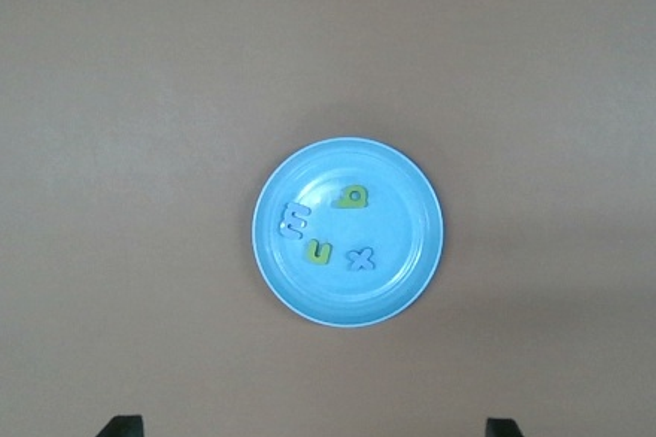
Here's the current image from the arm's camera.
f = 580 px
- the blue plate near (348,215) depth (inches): 24.5
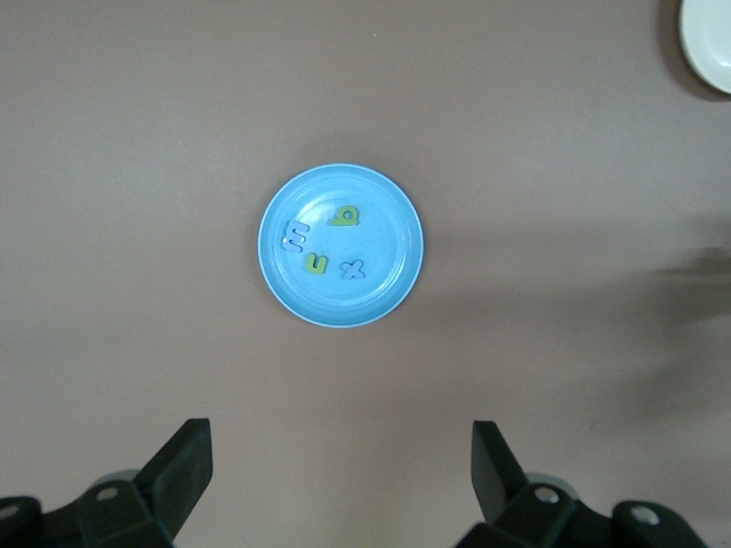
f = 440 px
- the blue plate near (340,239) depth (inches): 21.8
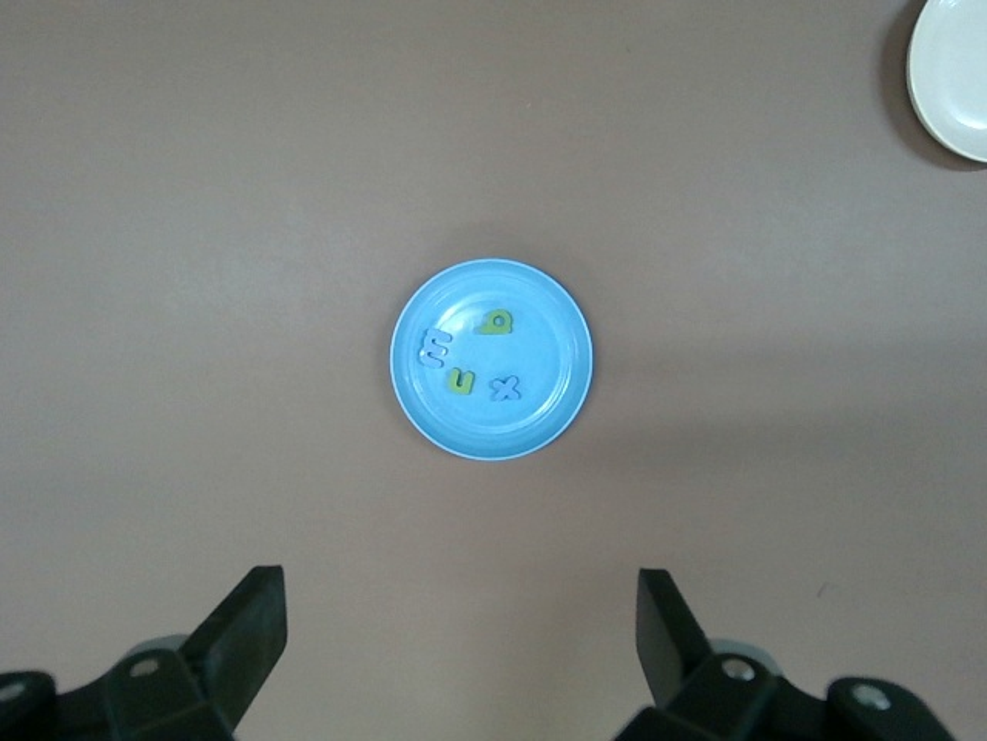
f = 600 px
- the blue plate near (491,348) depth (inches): 23.9
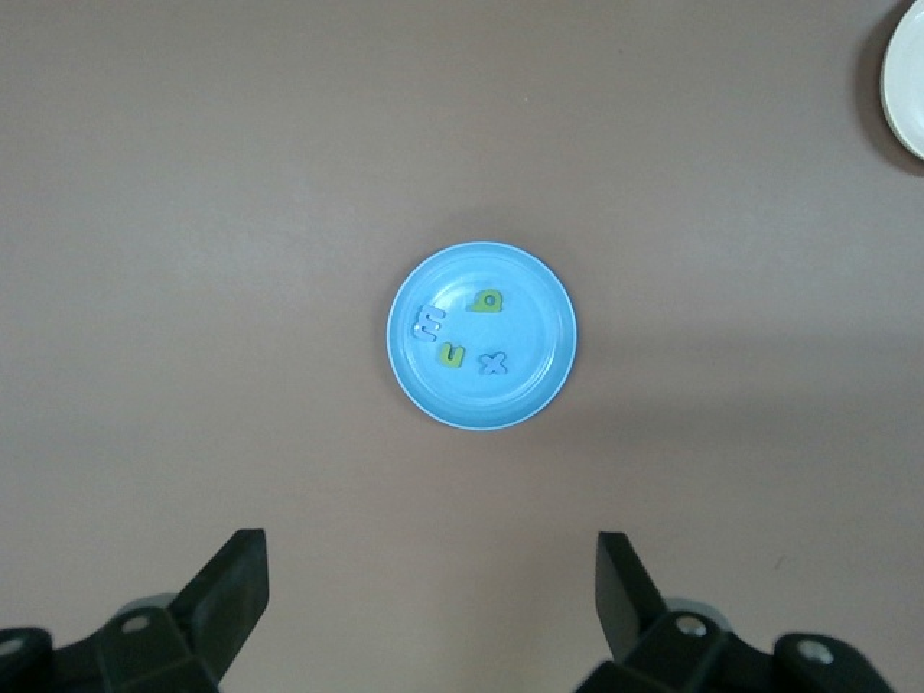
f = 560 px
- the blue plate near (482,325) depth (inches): 23.9
